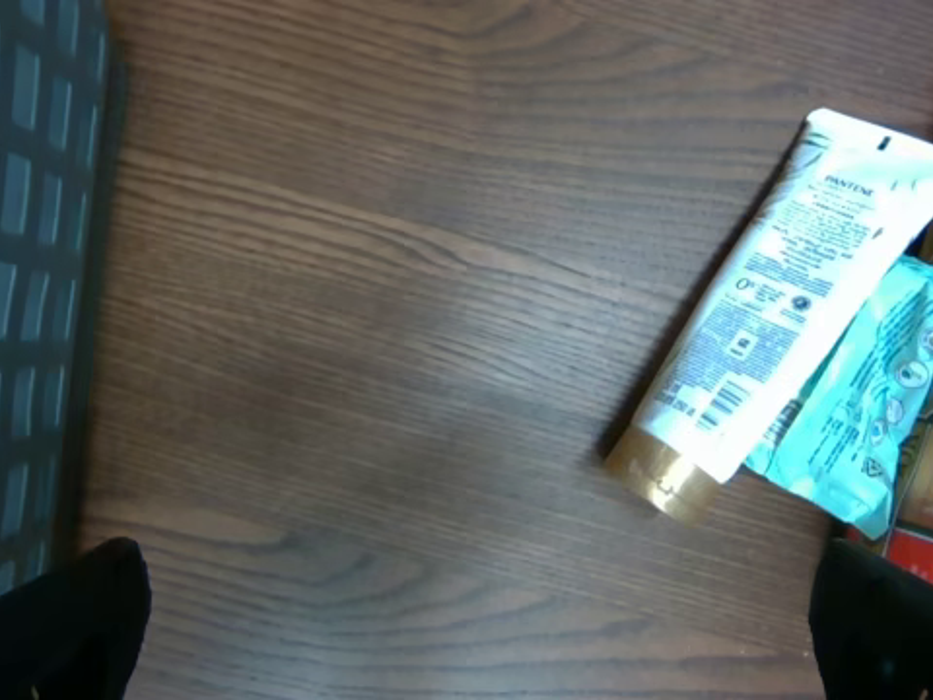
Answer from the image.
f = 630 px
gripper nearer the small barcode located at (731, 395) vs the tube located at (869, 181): the small barcode
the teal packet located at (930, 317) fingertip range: 0.280m
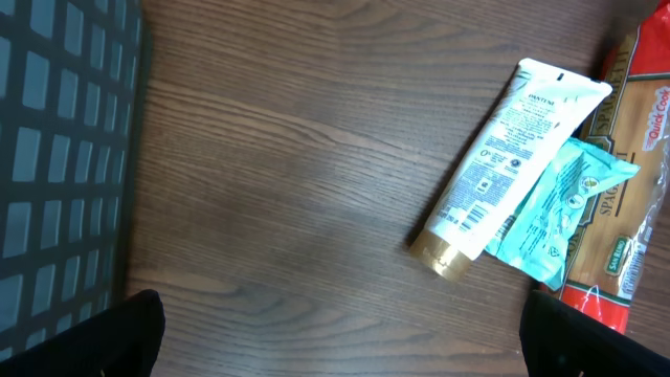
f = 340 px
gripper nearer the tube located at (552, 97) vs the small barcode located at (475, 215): the small barcode
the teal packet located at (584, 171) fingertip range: 0.279m
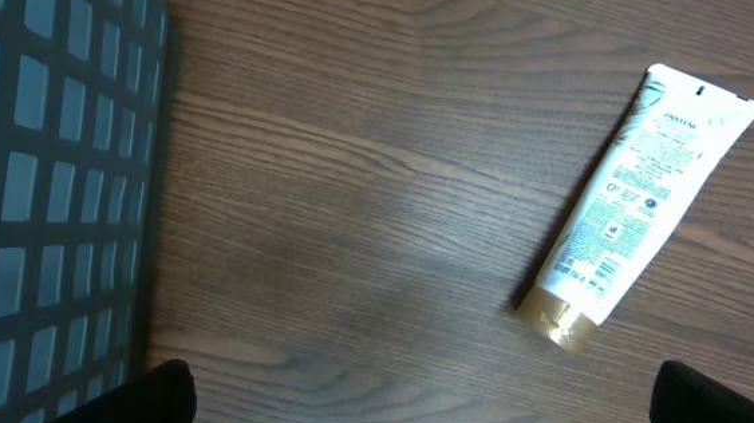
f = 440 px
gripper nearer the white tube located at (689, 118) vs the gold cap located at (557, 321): the gold cap
